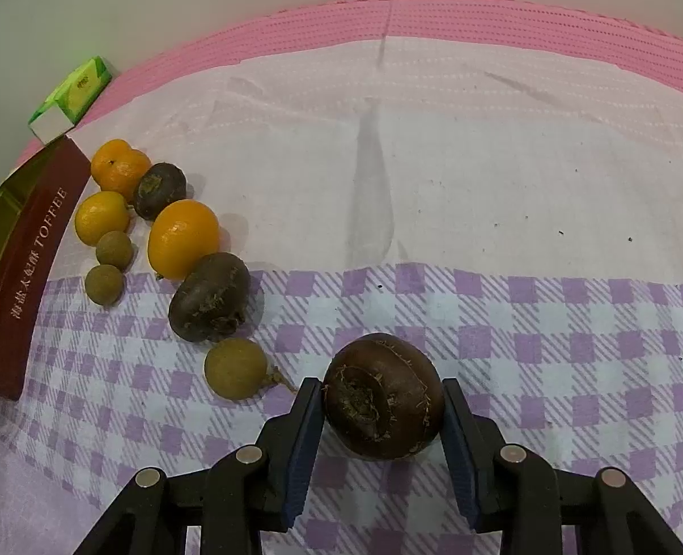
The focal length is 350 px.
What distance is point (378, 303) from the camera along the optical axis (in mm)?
136

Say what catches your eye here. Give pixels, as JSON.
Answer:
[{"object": "dark brown water chestnut", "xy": [382, 402]}]

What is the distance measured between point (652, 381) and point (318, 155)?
20.2cm

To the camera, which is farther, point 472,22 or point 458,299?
point 472,22

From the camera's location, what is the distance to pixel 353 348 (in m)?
0.11

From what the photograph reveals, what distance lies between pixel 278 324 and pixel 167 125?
0.23 metres

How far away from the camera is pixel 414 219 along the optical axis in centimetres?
15.4

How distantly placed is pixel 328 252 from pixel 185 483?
0.11 meters

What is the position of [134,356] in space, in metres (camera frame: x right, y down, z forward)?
(-0.106, 0.037, 0.152)

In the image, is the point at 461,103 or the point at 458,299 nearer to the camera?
the point at 458,299

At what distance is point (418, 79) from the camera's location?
212 millimetres

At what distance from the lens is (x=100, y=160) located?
0.21m

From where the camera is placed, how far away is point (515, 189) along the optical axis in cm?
15.3

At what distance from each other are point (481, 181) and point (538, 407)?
4.32 inches

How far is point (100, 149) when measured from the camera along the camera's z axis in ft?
0.69

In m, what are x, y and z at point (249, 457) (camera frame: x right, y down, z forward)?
(-0.024, 0.043, 0.075)

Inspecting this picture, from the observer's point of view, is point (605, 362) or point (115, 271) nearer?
point (605, 362)

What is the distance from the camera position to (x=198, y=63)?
1.045ft
